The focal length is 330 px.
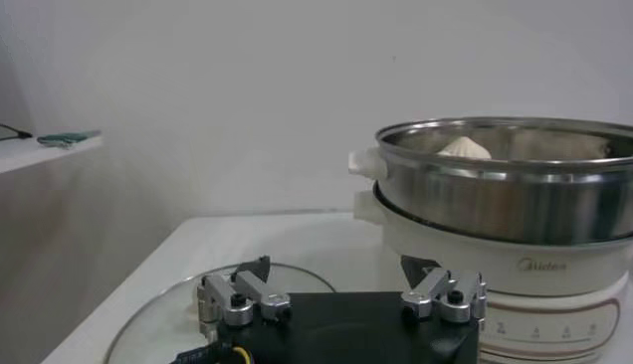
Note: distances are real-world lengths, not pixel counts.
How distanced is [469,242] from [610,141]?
27.1 centimetres

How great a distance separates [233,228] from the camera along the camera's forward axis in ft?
2.269

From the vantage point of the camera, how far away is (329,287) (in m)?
0.469

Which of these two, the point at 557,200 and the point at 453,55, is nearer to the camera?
the point at 557,200

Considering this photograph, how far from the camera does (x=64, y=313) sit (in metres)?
0.849

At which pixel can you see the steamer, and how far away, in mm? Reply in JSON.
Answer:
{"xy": [507, 199], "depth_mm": 278}

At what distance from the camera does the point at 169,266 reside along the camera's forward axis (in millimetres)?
560

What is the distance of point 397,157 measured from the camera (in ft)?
1.138

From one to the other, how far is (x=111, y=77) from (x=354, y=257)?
60.1cm

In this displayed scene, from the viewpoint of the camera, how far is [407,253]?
1.181 feet

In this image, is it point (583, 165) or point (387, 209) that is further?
point (387, 209)

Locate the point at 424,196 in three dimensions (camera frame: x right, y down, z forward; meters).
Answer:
(0.106, 0.014, 0.323)

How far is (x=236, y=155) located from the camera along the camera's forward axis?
71.8cm

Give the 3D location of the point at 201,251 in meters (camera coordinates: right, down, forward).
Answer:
(-0.213, 0.128, 0.604)

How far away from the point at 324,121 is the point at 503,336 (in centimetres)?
49.7

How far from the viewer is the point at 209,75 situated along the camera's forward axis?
2.184 feet

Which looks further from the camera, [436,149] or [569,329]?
[436,149]

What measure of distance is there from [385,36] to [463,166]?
0.441 m
